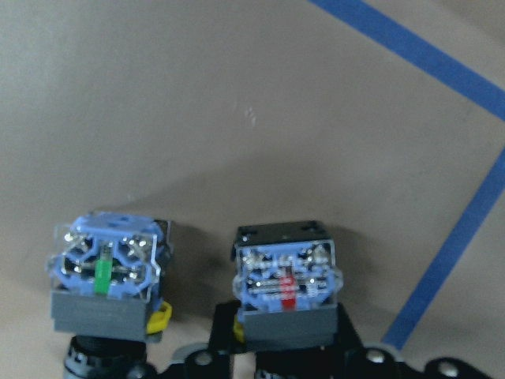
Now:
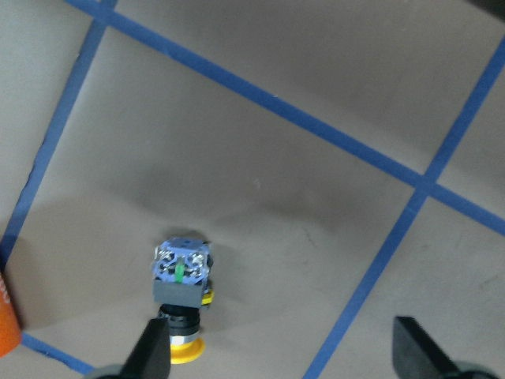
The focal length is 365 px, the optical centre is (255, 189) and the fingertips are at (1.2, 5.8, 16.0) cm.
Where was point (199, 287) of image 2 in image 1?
[142, 301]
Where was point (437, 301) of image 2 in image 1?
out of view
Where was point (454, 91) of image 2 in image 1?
out of view
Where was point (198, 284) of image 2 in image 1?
[139, 297]
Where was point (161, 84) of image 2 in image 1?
out of view
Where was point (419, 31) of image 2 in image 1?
out of view
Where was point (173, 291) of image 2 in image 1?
[93, 312]
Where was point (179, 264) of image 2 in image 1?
[103, 260]
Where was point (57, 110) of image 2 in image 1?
out of view
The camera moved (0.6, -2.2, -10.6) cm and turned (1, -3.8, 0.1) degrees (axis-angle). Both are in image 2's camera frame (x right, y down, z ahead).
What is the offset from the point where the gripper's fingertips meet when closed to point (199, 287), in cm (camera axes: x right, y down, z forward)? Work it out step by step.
In image 1: (142, 301)
Lens distortion: small
Corrected for the turn = (142, 301) rotated by (-1, 3.8, -0.1) degrees = (168, 306)
Parallax in x = 168 - 199 = -31 px
Pixels from centre = 168 - 255 = -87 px
Depth = (focal length * move right - pixels from centre * move ahead) / parallax = (365 * 0.6 - (-87) * (-10.6)) / (-31) = (219 - 922.2) / (-31) = -703.2 / (-31) = 22.7 cm
Right of the camera = (x - centre x) * depth / focal length = (199 - 255) * 22.7 / 365 = -3.5 cm
Down from the camera = (y - centre y) * depth / focal length = (287 - 189) * 22.7 / 365 = 6.1 cm
From the fingertips = (right, down, depth) - fingertips = (-3.5, 6.1, 22.7) - (1.2, 5.8, 16.0) = (-4.7, 0.3, 6.7) cm
Between the fingers? no
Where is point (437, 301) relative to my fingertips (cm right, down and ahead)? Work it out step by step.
In image 1: out of view, so can't triangulate
Estimated depth ≈ 25.7 cm
Right of the camera = (x - centre x) * depth / focal length = (437 - 255) * 25.7 / 365 = 12.8 cm
Down from the camera = (y - centre y) * depth / focal length = (301 - 189) * 25.7 / 365 = 7.9 cm
From the fingertips = (right, down, depth) - fingertips = (12.8, 7.9, 25.7) - (1.2, 5.8, 16.0) = (11.6, 2.1, 9.7) cm
Between the fingers? no
